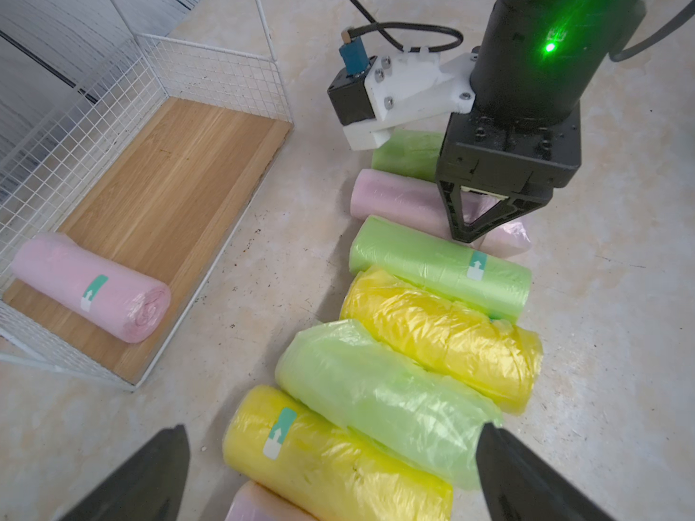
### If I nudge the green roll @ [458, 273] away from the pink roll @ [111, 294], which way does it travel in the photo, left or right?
right

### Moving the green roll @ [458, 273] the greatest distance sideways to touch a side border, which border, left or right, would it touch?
left

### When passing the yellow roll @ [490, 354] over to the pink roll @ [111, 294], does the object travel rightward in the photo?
no

